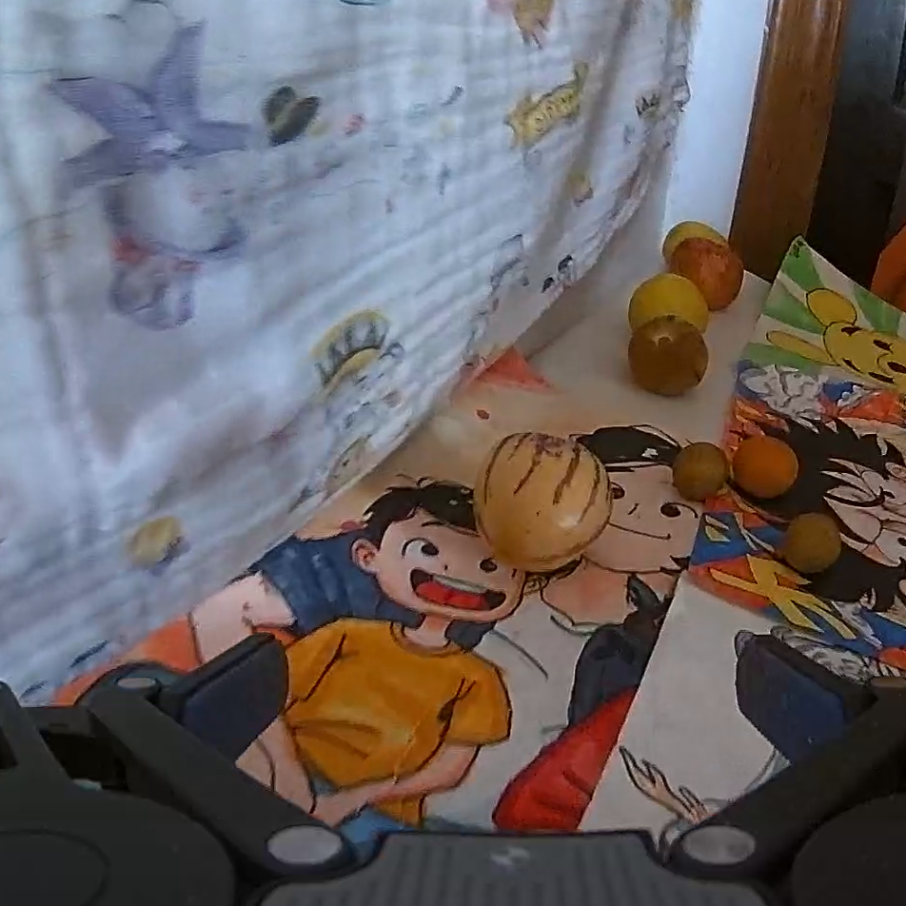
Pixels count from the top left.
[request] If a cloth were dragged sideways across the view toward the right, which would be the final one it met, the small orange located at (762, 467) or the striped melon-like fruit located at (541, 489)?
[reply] the small orange
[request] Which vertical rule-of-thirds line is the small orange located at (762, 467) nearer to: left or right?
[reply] right
